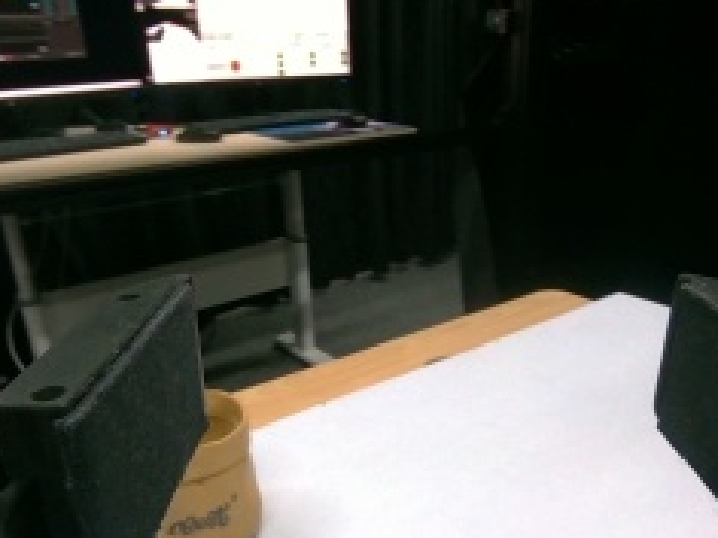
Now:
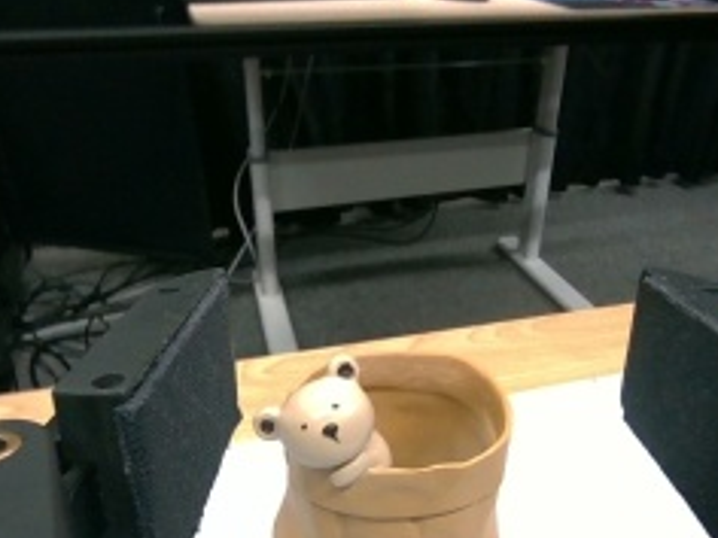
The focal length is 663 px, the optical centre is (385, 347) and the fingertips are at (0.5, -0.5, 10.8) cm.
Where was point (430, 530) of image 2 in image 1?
[210, 487]
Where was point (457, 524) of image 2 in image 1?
[227, 481]
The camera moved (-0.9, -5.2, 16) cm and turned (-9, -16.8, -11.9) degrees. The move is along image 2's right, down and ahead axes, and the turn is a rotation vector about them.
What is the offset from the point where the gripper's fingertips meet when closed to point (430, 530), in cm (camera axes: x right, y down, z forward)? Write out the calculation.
In image 1: (210, 487)
Lens distortion: small
Without the rotation = (210, 487) rotated by (9, 16.8, 11.9) degrees = (396, 361)
Disparity in y = 361 - 530 = -169 px
Pixels from centre = 361 - 347 = 14 px
Depth = (focal length · move down - pixels from centre · move ahead) / disparity = (663 · (-5.2) - 14 · 16) / (-169) = (-3447.6 - 224) / (-169) = -3671.6 / (-169) = 21.7 cm
Right of the camera = (x - centre x) · depth / focal length = (430 - 385) · 21.7 / 663 = 1.5 cm
Down from the camera = (y - centre y) · depth / focal length = (530 - 347) · 21.7 / 663 = 6.0 cm
Offset = (right, down, depth) - fingertips = (1.5, 6.0, 21.7) - (0.5, -0.5, 10.8) = (1.0, 6.5, 10.9) cm
If I closed now, would that point be between the fingertips? no
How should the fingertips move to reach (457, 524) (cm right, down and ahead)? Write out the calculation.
In image 1: (227, 481)
Lens distortion: small
Without the rotation = (227, 481) rotated by (9, 16.8, 11.9) degrees = (412, 359)
Disparity in y = 359 - 524 = -165 px
Pixels from centre = 359 - 347 = 12 px
Depth = (focal length · move down - pixels from centre · move ahead) / disparity = (663 · (-5.2) - 12 · 16) / (-165) = (-3447.6 - 192) / (-165) = -3639.6 / (-165) = 22.1 cm
Right of the camera = (x - centre x) · depth / focal length = (457 - 385) · 22.1 / 663 = 2.4 cm
Down from the camera = (y - centre y) · depth / focal length = (524 - 347) · 22.1 / 663 = 5.9 cm
Offset = (right, down, depth) - fingertips = (2.4, 5.9, 22.1) - (0.5, -0.5, 10.8) = (1.9, 6.4, 11.3) cm
If I closed now, would that point be between the fingertips? no
